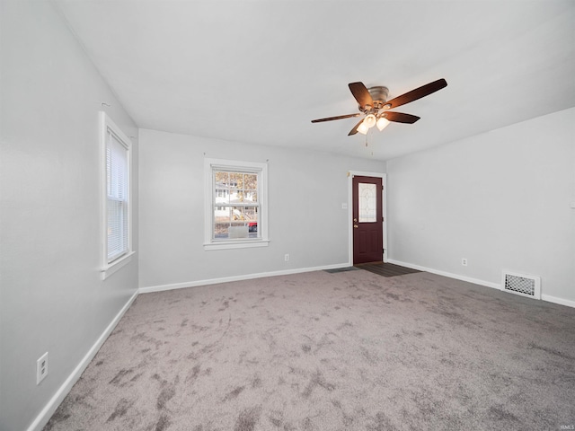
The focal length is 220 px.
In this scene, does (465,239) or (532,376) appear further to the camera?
(465,239)

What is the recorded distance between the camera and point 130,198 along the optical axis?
3.04 meters

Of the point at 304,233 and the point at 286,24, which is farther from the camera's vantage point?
the point at 304,233

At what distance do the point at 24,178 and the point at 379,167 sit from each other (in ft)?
19.0

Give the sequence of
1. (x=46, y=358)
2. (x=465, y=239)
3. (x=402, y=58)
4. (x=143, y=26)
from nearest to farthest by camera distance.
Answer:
(x=46, y=358) → (x=143, y=26) → (x=402, y=58) → (x=465, y=239)

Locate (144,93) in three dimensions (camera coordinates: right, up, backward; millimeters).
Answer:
(-1610, 1368, -2471)

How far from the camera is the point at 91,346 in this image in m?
1.87

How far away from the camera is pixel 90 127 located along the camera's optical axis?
6.16 feet

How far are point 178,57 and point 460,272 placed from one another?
525cm

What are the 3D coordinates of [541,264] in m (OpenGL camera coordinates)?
(3.61, -0.70, -3.12)

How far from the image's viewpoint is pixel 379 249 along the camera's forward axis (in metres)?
5.49

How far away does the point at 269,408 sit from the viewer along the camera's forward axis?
4.52ft

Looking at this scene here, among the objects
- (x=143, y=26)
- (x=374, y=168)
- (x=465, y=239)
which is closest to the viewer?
(x=143, y=26)

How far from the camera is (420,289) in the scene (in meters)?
3.54

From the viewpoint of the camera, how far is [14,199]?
1.09 m

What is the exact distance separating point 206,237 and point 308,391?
2899 millimetres

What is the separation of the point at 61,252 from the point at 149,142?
2.60 metres

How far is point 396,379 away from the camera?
162 cm

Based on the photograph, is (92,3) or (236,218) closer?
(92,3)

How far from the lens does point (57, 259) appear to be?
55.5 inches

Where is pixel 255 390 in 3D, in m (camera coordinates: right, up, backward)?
(-0.22, -1.21, -1.52)

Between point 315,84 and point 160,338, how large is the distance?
302 centimetres

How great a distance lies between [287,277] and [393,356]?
2.57m
